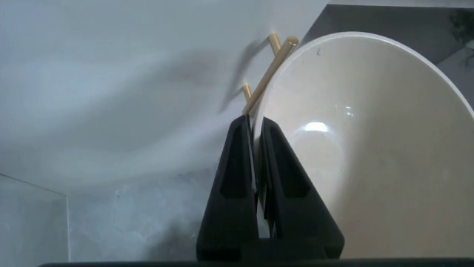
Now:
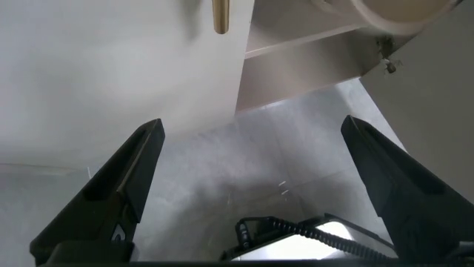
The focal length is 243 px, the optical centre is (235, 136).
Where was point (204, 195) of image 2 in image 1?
[177, 231]
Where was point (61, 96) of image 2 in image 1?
[126, 137]
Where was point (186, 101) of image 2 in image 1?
[190, 148]
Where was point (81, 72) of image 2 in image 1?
[152, 125]
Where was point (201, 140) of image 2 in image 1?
[179, 181]
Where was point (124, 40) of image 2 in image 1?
[188, 112]
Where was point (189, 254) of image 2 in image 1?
out of view
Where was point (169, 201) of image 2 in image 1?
[144, 235]
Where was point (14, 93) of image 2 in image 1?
[105, 134]
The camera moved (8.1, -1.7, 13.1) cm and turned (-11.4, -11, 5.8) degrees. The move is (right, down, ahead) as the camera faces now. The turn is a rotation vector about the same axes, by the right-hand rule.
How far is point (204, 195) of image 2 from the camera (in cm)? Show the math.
Same point in image 1: (177, 231)
Lens distortion: small
Corrected for the turn = (177, 231) rotated by (11.4, 11, -5.8) degrees = (233, 180)
Shift in x = 233 - 204 = 29 px
Pixels from centre = 233 - 235 = -2 px
Depth = (focal length · move right - pixels from centre · move ahead) / shift = (243 · 8.1 - (-2) · 13.1) / 29 = (1968.3 - (-26.2)) / 29 = 1994.5 / 29 = 68.8 cm
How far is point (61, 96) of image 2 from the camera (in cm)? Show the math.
Same point in image 1: (126, 137)
Lens distortion: small
Corrected for the turn = (126, 137) rotated by (11.4, 11, -5.8) degrees = (175, 98)
Shift in x = 175 - 61 = 114 px
Pixels from centre = 175 - 235 = -60 px
Depth = (focal length · move right - pixels from centre · move ahead) / shift = (243 · 8.1 - (-60) · 13.1) / 114 = (1968.3 - (-786)) / 114 = 2754.3 / 114 = 24.2 cm
